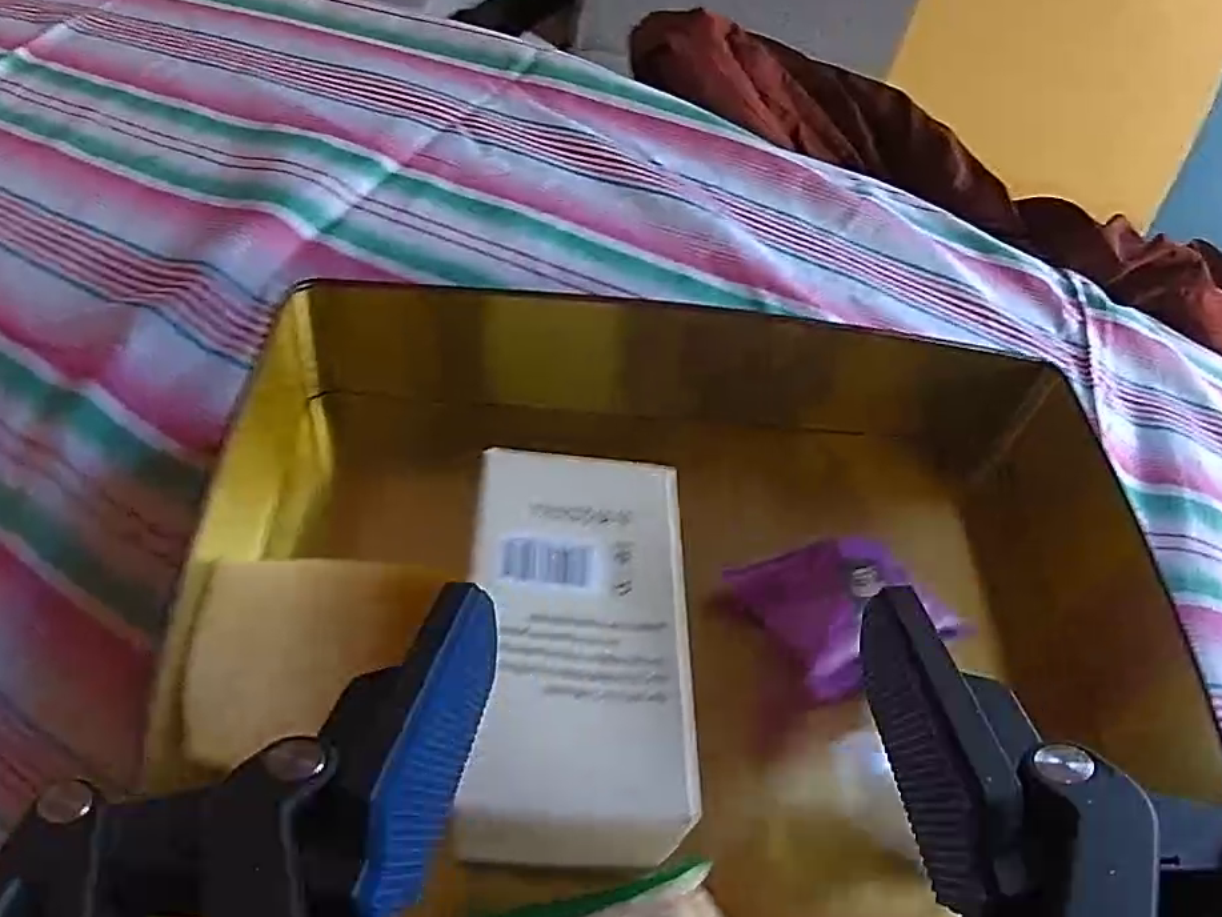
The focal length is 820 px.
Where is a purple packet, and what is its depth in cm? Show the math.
Location: (809, 592)
Edge pixels: (779, 642), (888, 550)
Span in pixels = √((888 − 779)² + (642 − 550)²) = 143 px
True span ≈ 4.2 cm
Depth = focal length × true span / span in pixels = 820 × 4.2 / 143 = 24.1 cm
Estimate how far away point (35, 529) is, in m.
0.200
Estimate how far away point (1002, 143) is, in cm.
88.2
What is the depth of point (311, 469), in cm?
24.5
